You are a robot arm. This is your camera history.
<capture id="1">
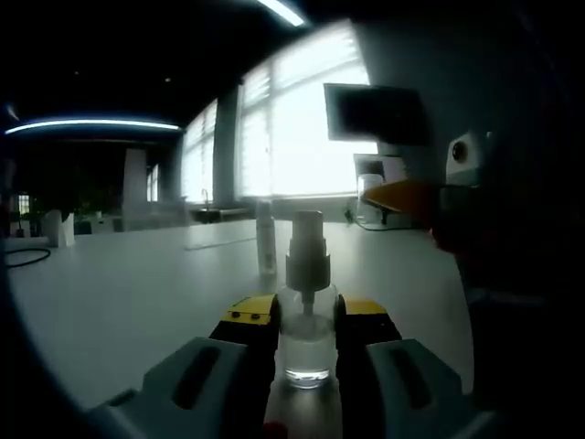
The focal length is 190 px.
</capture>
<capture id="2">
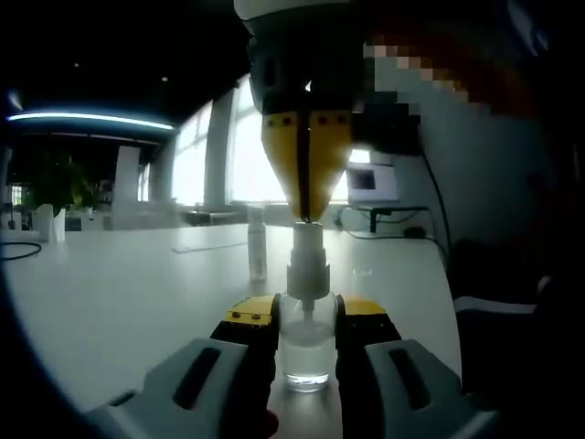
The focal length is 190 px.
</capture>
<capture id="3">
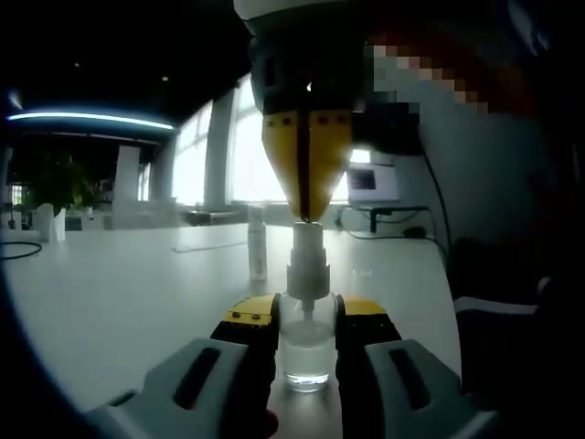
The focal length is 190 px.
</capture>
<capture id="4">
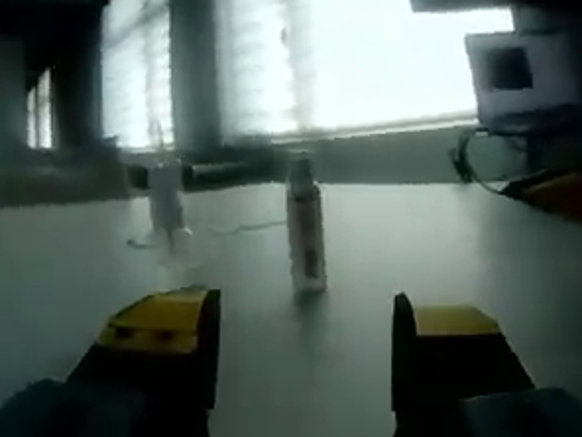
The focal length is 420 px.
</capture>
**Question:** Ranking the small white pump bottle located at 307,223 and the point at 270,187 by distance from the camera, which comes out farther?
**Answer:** The point at 270,187.

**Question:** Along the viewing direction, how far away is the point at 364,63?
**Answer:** 168.2 centimeters.

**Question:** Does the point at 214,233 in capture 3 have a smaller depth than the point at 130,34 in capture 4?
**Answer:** Yep.

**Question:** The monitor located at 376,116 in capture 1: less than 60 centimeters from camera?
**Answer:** Nope.

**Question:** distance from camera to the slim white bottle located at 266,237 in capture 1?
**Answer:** 29.1 centimeters.

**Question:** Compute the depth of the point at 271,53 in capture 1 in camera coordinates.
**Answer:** 190.6 centimeters.

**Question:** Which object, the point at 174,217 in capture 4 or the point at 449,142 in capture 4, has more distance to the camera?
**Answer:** The point at 449,142 in capture 4.

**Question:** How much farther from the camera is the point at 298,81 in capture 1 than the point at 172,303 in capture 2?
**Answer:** 147.5 centimeters.

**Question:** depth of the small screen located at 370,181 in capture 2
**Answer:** 98.5 centimeters.

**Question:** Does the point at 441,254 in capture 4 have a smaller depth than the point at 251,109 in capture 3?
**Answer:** Yep.

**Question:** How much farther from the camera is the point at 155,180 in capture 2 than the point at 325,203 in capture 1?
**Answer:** 274.9 centimeters.

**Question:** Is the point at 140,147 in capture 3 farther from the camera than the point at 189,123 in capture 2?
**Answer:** Yep.

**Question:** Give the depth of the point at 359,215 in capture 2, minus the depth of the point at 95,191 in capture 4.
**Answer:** -18.5 centimeters.

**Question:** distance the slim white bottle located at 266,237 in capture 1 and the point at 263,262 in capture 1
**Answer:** 4.1 centimeters.

